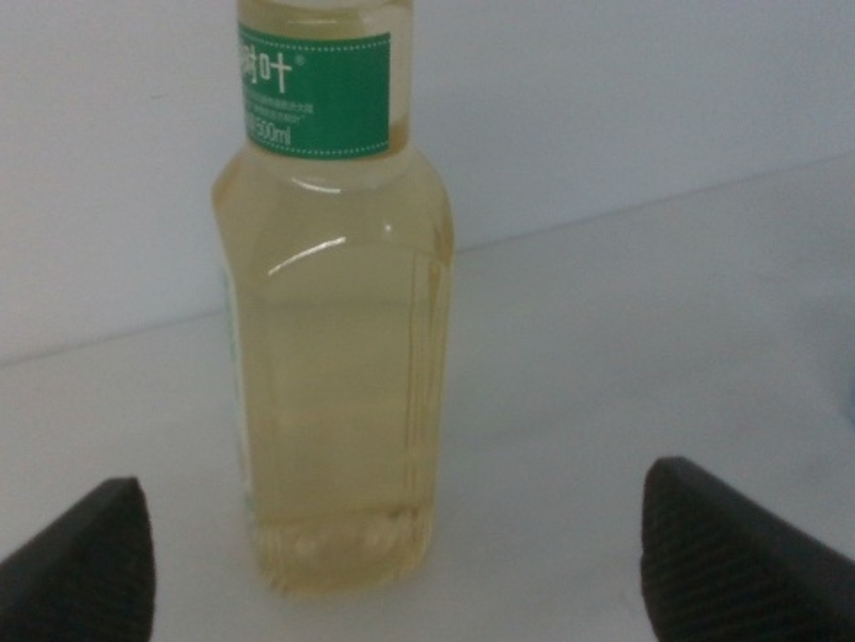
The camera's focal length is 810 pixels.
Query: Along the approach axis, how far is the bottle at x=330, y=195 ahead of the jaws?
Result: 4.1 inches.
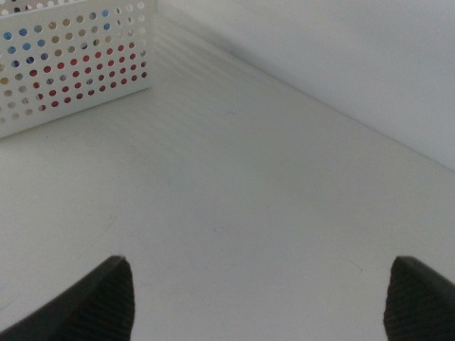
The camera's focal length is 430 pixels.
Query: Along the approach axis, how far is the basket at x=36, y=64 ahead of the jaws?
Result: 14.9 inches.
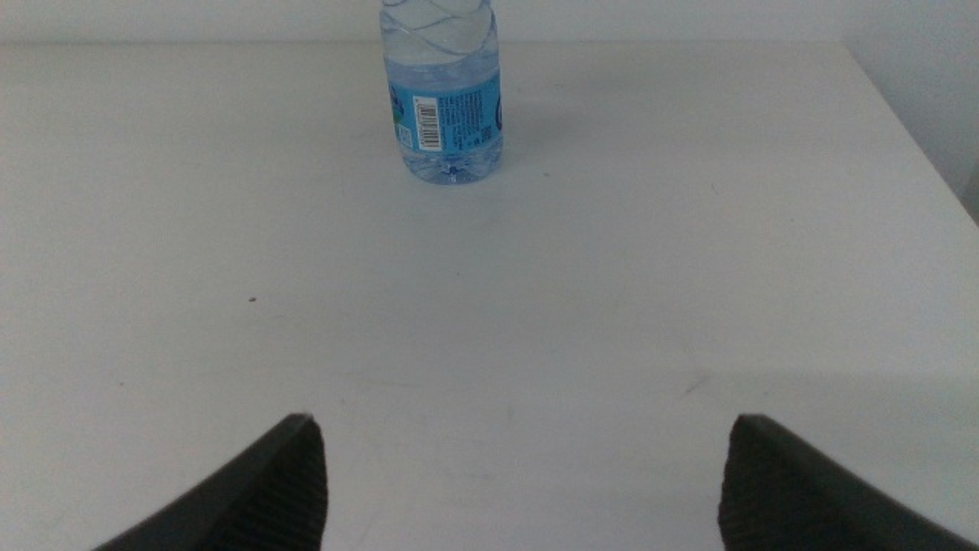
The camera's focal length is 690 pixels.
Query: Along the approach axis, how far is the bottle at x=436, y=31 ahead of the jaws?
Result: 11.3 inches.
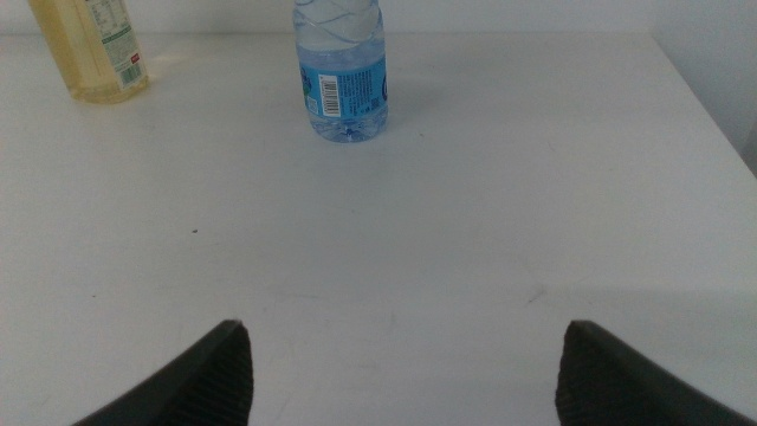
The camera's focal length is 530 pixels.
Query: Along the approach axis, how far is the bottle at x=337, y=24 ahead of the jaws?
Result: 11.3 inches.
